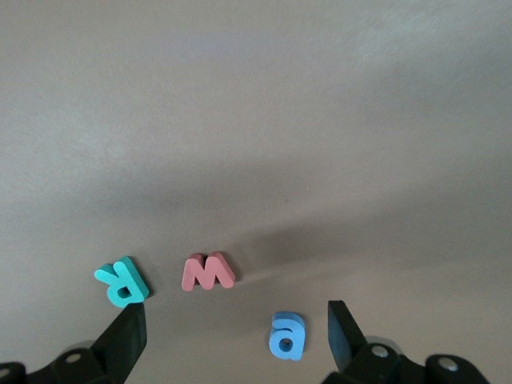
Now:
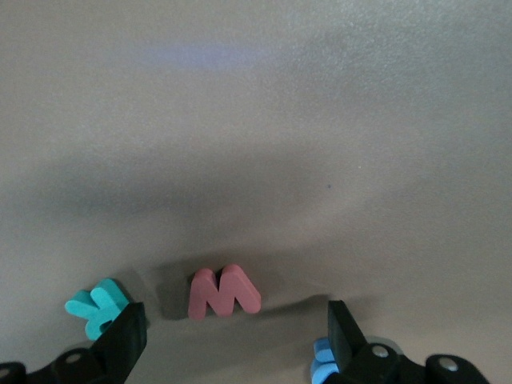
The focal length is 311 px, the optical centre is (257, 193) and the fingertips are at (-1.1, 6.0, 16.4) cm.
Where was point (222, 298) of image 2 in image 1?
[206, 275]
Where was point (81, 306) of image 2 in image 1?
[105, 274]
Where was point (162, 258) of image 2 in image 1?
[166, 242]
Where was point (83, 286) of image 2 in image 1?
[108, 260]
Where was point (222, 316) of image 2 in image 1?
[206, 289]
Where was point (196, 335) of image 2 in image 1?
[187, 303]
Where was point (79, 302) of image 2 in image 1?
[104, 271]
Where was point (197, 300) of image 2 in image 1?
[188, 275]
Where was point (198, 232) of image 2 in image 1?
[193, 226]
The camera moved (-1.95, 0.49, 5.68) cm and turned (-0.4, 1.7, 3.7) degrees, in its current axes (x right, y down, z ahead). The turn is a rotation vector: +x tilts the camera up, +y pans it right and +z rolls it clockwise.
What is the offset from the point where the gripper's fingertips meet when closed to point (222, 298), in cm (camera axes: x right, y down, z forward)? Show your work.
Same point in image 1: (206, 275)
Lens distortion: small
Without the rotation = (206, 275) rotated by (0.4, -1.7, -3.7) degrees = (202, 277)
Shift in y = 277 - 298 = -21 px
Pixels from centre = 277 - 193 = 84 px
Depth = (focal length * move down - pixels from centre * move ahead) / shift = (311 * 0.49 - 84 * 5.68) / (-21) = (152.39 - 477.12) / (-21) = -324.73 / (-21) = 15.5 cm
Right of the camera = (x - centre x) * depth / focal length = (222 - 257) * 15.5 / 311 = -1.7 cm
Down from the camera = (y - centre y) * depth / focal length = (298 - 193) * 15.5 / 311 = 5.2 cm
Offset = (right, down, depth) - fingertips = (-1.7, 5.2, 15.5) - (-1.1, 6.0, 16.4) = (-0.6, -0.8, -0.9) cm
Would closing now pinch that exact spot? yes
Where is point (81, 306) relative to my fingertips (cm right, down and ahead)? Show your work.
Same point in image 1: (105, 274)
Lens distortion: small
Without the rotation = (105, 274) rotated by (0.4, -1.7, -3.7) degrees = (99, 283)
Shift in y = 283 - 306 = -23 px
Pixels from centre = 283 - 193 = 90 px
Depth = (focal length * move down - pixels from centre * move ahead) / shift = (311 * 0.49 - 90 * 5.68) / (-23) = (152.39 - 511.2) / (-23) = -358.81 / (-23) = 15.6 cm
Right of the camera ~ -9.0 cm
Down from the camera ~ 5.7 cm
Offset = (right, down, depth) - fingertips = (-9.0, 5.7, 15.6) - (-1.1, 6.0, 16.4) = (-7.9, -0.3, -0.8) cm
Would closing now pinch that exact spot? no
